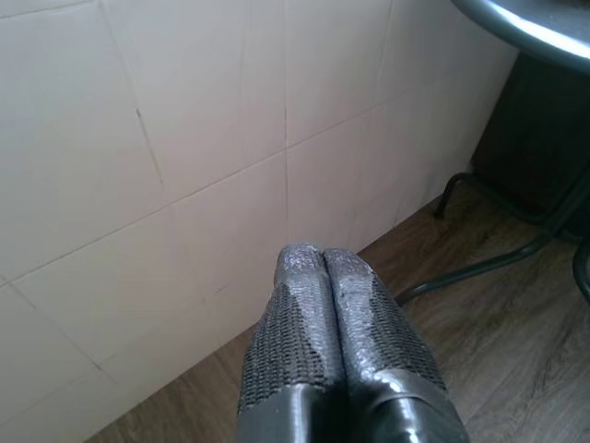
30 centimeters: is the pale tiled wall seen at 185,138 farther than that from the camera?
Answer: yes
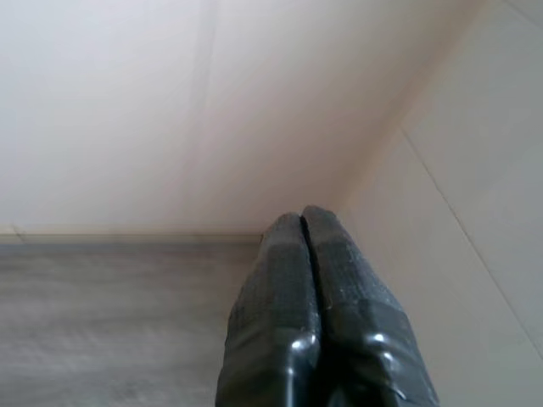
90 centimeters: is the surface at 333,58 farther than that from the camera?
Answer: no
